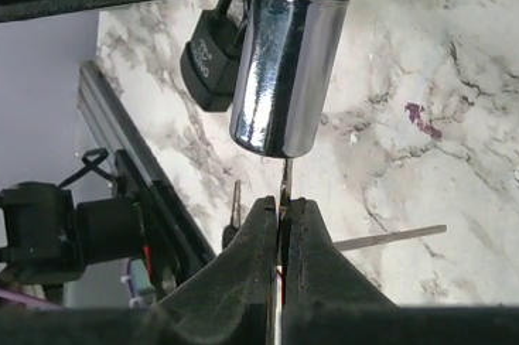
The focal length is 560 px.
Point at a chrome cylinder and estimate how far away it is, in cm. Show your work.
Location: (292, 36)
Edge pixels: (240, 67), (328, 82)
Apparent span = √((328 − 240)² + (82 − 67)²) = 89 px
Actual span ≈ 2.1 cm
Depth = focal length × actual span ÷ apparent span = 560 × 2.1 ÷ 89 = 13.2 cm
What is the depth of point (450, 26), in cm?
23.5
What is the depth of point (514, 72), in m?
0.212
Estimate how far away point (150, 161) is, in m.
0.559
